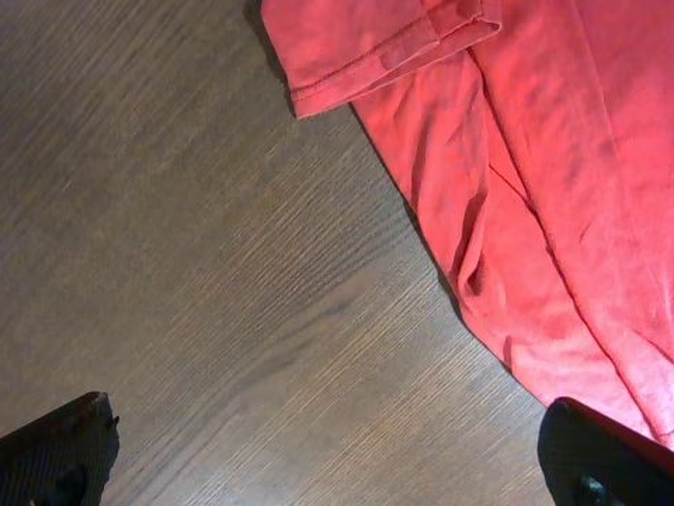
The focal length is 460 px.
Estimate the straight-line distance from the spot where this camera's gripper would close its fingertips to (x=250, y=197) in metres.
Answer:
0.19

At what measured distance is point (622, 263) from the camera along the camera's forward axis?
283mm

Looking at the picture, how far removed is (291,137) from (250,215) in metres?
0.05

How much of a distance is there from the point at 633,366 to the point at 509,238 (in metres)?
0.13

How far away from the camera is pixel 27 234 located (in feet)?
0.86

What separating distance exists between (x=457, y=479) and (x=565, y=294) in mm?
147

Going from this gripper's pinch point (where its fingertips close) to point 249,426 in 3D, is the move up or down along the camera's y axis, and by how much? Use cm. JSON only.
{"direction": "down", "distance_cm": 7.9}

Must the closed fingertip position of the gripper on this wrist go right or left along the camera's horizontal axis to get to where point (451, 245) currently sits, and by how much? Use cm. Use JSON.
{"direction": "right", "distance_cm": 7.1}

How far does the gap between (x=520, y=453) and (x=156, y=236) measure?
0.28 meters

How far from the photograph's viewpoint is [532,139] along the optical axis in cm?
26.4

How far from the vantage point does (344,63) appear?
24.3 centimetres

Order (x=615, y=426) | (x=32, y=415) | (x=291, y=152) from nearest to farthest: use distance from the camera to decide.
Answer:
(x=615, y=426), (x=291, y=152), (x=32, y=415)

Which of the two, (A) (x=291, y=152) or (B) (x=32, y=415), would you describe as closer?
(A) (x=291, y=152)

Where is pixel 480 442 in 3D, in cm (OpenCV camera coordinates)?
(9.8, 12.9, 31.2)

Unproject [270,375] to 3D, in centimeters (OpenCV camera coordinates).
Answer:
(-4.3, 7.8, 29.1)

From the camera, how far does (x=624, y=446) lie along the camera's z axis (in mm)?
72

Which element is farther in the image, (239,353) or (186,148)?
(239,353)

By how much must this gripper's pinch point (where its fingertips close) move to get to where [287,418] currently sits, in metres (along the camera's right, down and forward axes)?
(-0.031, 0.073, 0.203)

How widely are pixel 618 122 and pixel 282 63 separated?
0.19 m

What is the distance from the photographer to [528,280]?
28.3 cm

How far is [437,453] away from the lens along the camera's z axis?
1.021 feet

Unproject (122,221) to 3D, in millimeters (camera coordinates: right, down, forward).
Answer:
(-126, -19, 264)

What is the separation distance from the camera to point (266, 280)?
0.28m

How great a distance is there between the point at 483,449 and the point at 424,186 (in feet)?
0.61

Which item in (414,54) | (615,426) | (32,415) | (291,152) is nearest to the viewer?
(615,426)

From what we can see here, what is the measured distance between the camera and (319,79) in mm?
245

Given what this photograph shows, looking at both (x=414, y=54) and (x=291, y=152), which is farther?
(x=291, y=152)
